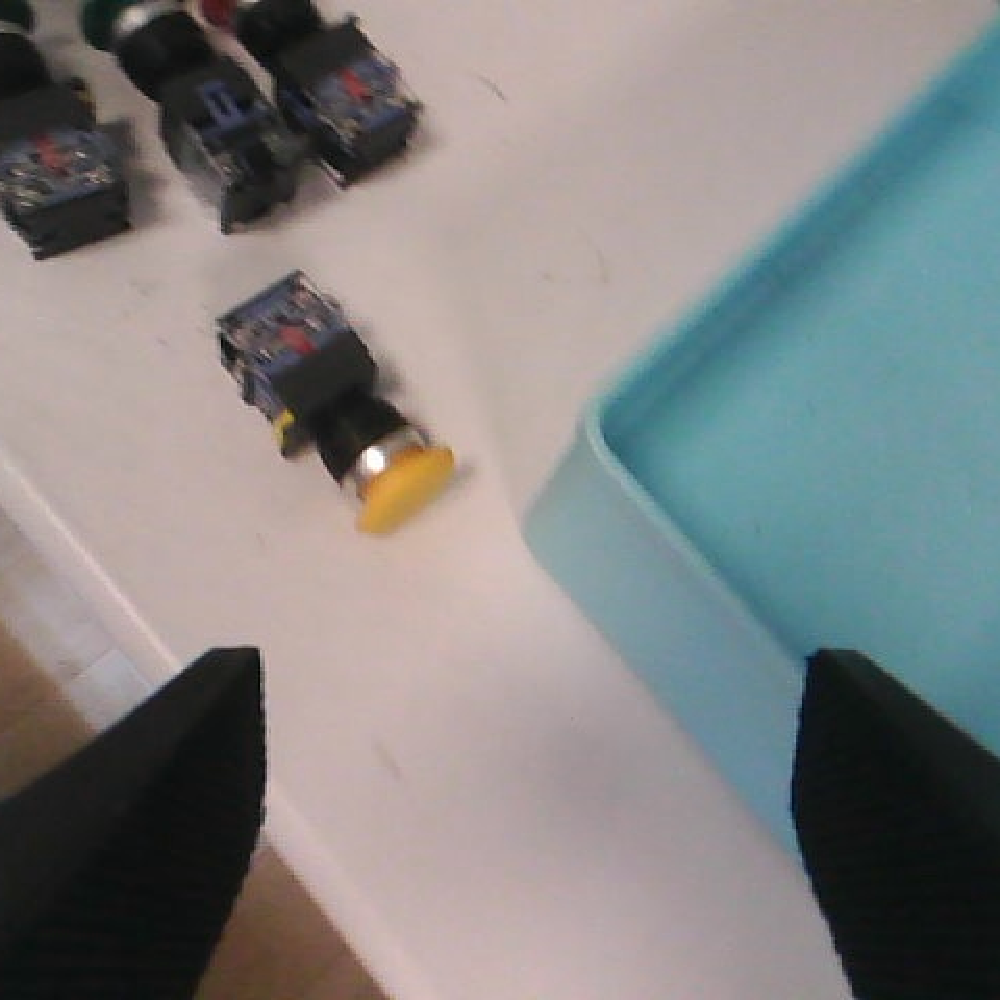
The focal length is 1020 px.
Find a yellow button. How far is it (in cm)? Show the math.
Location: (415, 478)
Edge pixels: (361, 530), (442, 449)
Span in the image = √((442 − 361)² + (530 − 449)²) = 115 px
Physical span ≈ 3.7 cm
Distance = focal length × physical span / span in the image = 1020 × 3.7 / 115 = 32.8 cm
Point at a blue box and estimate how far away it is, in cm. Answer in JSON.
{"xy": [915, 448], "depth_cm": 40.1}
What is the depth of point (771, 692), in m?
0.269
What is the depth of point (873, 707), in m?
0.098
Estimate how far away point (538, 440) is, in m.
0.363
